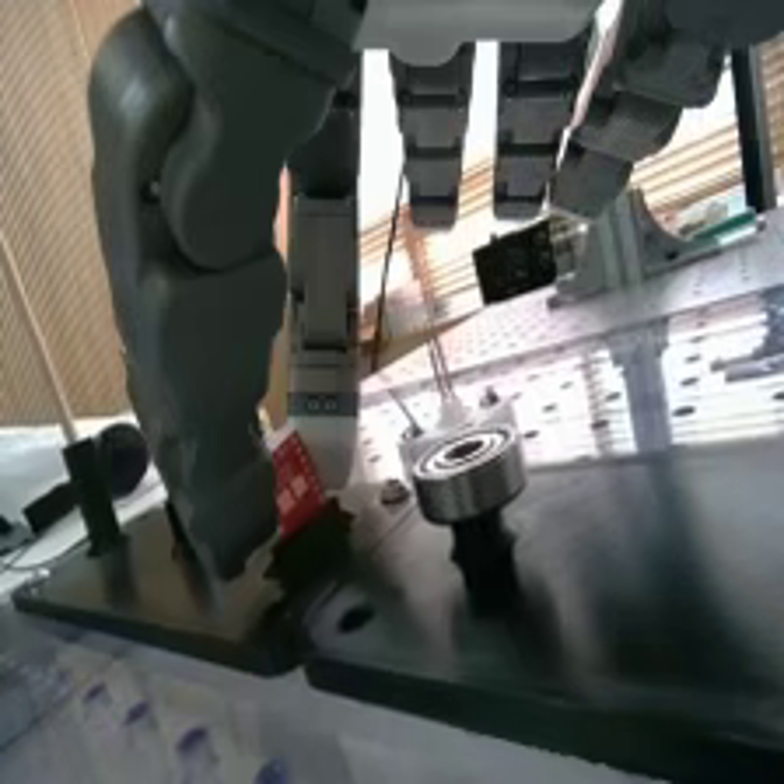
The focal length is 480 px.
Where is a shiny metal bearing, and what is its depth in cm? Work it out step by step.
Pixel: (474, 470)
Endpoints: (419, 491), (519, 458)
Apparent size = √((519 - 419)² + (491 - 458)²) = 105 px
Physical size ≈ 2.1 cm
Distance = focal length · physical size / apparent size = 480 · 2.1 / 105 = 9.6 cm
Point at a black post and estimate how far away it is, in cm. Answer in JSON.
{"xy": [747, 68], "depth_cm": 150.3}
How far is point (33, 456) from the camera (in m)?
0.848
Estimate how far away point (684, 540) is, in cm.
8.1
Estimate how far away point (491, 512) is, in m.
0.100
